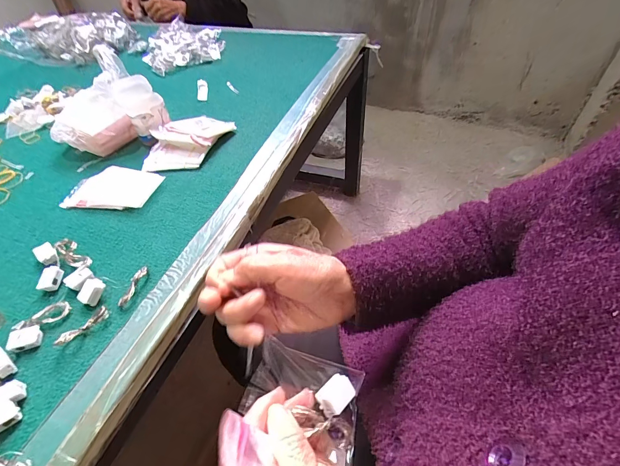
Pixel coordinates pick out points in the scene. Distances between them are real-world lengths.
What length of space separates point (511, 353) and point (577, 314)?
41mm

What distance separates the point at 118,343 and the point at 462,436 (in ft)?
1.084

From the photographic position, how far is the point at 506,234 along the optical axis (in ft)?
0.935

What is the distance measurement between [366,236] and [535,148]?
89.2cm

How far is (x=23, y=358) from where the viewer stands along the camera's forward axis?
0.333 metres

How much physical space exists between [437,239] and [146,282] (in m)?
0.333

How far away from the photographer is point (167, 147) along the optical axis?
55.5 cm

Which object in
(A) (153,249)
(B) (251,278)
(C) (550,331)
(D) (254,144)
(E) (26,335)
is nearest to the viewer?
(C) (550,331)

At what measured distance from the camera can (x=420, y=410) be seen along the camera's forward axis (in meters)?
0.229

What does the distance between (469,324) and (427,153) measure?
1418 mm

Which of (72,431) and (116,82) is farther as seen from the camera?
(116,82)

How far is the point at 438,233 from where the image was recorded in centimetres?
31.2

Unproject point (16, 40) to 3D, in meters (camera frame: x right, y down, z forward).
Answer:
(-0.757, -0.496, 0.830)

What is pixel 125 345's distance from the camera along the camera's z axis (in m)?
0.341

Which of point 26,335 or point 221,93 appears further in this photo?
point 221,93

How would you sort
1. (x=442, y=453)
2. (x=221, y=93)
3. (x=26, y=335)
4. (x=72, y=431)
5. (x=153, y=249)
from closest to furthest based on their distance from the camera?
(x=442, y=453) < (x=72, y=431) < (x=26, y=335) < (x=153, y=249) < (x=221, y=93)

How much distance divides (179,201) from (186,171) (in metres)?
0.071

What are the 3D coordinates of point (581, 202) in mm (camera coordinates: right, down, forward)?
(153, -17, 181)

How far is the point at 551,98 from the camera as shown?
137.8 centimetres

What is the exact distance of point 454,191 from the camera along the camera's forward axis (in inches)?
51.55

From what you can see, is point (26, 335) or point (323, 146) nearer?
point (26, 335)

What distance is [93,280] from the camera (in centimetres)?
37.5

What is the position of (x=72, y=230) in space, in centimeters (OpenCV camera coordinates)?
(-33.8, -0.4, 45.8)
